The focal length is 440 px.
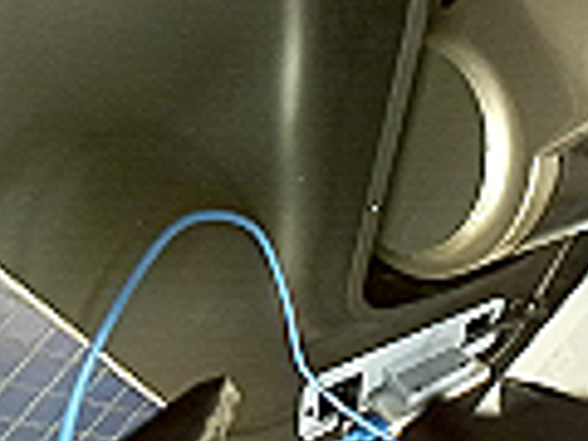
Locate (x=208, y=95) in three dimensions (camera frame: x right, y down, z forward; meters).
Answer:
(-0.035, -0.052, 0.181)

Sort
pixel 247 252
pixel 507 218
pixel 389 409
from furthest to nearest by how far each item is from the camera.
pixel 389 409 > pixel 247 252 > pixel 507 218

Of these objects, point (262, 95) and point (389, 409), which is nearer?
point (262, 95)

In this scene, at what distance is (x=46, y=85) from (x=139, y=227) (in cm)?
6.3

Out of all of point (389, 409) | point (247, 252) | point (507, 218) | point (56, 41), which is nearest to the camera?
point (56, 41)

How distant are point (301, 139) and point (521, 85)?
93 mm

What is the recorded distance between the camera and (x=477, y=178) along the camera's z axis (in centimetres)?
17.5

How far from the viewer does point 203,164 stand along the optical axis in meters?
0.190

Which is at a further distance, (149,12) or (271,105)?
(271,105)

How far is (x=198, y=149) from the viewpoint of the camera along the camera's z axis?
187 mm

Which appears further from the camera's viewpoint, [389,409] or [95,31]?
[389,409]

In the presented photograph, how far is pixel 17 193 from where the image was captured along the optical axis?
0.154 metres

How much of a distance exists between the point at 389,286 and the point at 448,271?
78 mm

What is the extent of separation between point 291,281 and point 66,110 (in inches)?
5.34

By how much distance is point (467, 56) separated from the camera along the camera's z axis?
174mm

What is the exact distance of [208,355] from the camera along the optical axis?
0.745 feet

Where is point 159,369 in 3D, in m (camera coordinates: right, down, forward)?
(-0.066, 0.073, 0.212)

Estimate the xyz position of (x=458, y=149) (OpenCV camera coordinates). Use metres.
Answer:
(0.067, -0.029, 0.181)

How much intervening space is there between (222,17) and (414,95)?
0.088 meters

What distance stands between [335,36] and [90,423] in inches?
25.87

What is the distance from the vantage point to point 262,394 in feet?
0.865

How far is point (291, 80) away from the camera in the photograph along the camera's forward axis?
7.77 inches

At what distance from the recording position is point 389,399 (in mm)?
318
